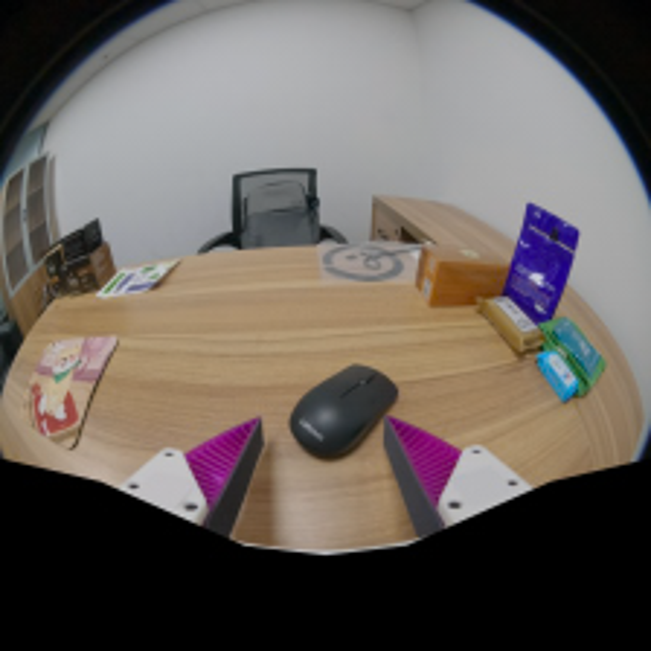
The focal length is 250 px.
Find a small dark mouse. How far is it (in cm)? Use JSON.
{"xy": [329, 419], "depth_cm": 18.8}
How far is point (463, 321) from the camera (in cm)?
34.0
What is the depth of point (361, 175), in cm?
143.5
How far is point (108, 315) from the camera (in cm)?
34.2
